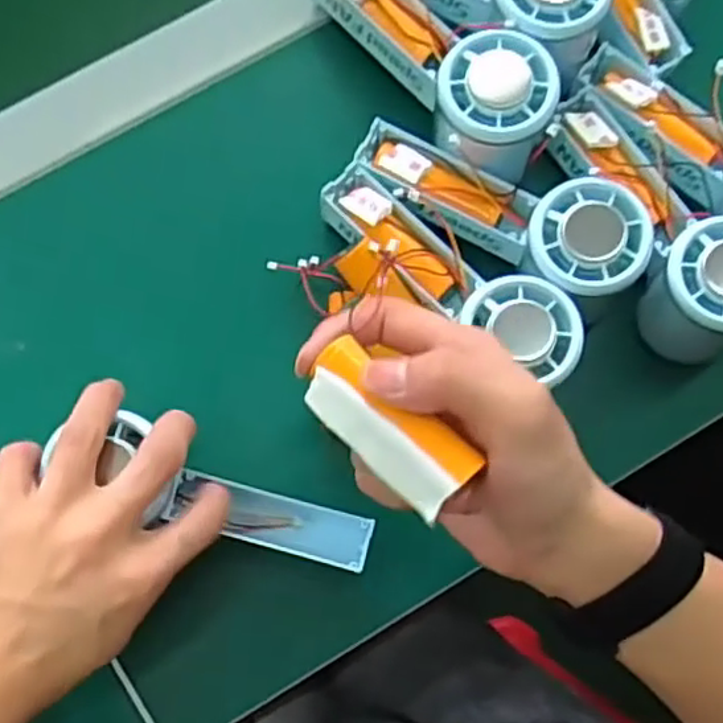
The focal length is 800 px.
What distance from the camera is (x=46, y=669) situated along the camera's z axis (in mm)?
296

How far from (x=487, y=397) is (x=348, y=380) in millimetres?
50

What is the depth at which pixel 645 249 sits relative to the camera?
39.5 centimetres

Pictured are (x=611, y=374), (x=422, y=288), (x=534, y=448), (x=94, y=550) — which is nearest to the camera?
(x=534, y=448)

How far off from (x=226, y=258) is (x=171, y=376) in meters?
0.07

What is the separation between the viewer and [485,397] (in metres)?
0.27

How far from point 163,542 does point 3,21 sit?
86.8cm

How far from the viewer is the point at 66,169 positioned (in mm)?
448

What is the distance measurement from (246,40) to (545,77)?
169mm

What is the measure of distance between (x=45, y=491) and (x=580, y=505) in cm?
21.0

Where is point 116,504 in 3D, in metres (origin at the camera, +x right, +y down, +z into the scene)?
(-0.099, 0.058, 0.320)

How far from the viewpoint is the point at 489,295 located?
38.9 cm

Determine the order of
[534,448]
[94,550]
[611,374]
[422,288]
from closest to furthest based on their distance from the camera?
[534,448], [94,550], [422,288], [611,374]

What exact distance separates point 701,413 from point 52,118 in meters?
0.38

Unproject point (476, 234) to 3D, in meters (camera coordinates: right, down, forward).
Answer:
(0.059, -0.063, 0.430)

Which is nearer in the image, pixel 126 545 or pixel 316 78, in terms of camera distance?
pixel 126 545

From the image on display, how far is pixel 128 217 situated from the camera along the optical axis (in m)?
0.46

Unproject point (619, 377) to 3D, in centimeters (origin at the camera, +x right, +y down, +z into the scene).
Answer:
(14.1, 1.0, 44.7)

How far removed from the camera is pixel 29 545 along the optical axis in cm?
30.5

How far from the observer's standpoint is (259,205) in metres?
0.48

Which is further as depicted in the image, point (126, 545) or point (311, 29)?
point (311, 29)

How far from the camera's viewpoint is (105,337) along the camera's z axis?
44.3 centimetres

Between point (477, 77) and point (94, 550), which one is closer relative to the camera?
point (94, 550)
